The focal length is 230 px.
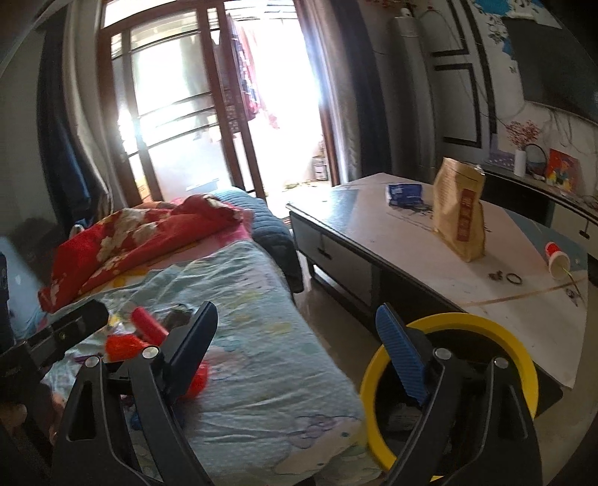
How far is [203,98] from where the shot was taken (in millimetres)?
1339

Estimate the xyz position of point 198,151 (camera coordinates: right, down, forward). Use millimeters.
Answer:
(-748, -716, 1515)

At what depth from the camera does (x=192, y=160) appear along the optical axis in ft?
5.008

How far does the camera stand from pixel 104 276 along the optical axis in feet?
1.599

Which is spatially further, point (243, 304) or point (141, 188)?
point (141, 188)

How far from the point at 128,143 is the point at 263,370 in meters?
1.791

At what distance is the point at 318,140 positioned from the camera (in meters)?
2.738

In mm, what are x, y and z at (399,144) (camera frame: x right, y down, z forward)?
(947, -943, 1825)

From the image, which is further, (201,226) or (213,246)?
(201,226)

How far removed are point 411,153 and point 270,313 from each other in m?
2.107

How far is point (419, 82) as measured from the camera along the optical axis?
1.385 m

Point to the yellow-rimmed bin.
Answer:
[520, 359]

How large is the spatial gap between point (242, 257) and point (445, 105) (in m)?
2.270

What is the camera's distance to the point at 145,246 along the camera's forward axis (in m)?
0.546

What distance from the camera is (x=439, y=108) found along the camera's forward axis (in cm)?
152.1

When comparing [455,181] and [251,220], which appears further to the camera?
[251,220]

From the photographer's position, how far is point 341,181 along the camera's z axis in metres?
1.993

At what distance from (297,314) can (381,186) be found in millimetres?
1015
